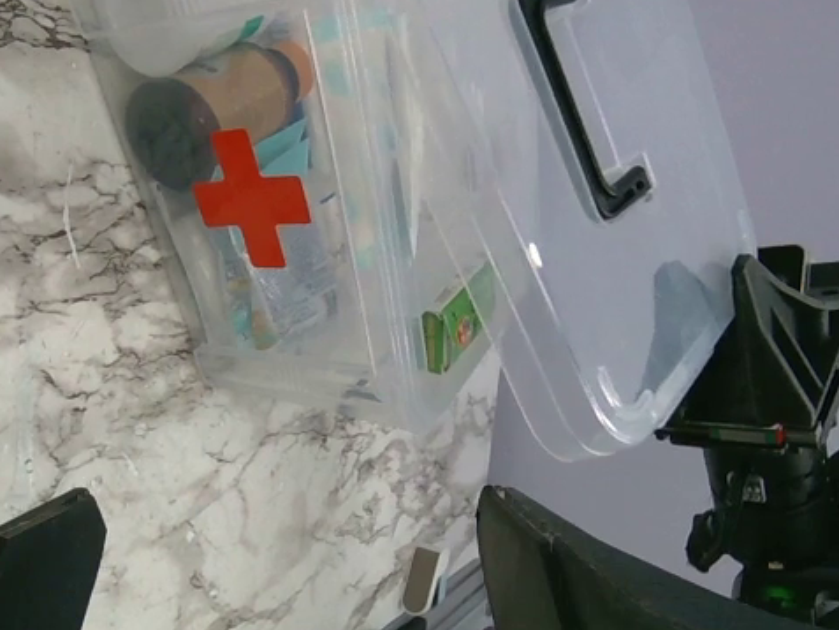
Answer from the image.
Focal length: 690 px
If the image is rotated 180 degrees, which side of the black handle near <614, 196> does the white bottle near <160, 29> end up on: right or left? Answer in JSON.
=> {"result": "right"}
Scanning the image left to right, which of the black handle near <614, 196> or the white bottle near <160, 29> would the arm reach last? Answer in JSON.
=> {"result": "the black handle"}
